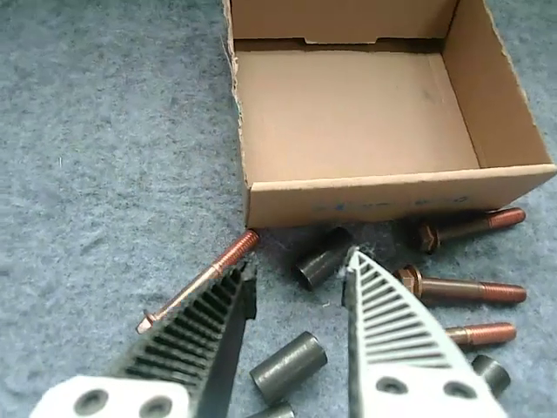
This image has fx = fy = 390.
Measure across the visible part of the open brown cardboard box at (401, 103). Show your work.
Actual span ~ 16.1 cm
Endpoints: (240, 114), (524, 95)
Span in the image = sqrt((524 - 240)**2 + (114 - 95)**2) = 285 px
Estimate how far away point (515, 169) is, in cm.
18.8
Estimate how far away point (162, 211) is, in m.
0.22
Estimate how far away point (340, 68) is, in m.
0.27
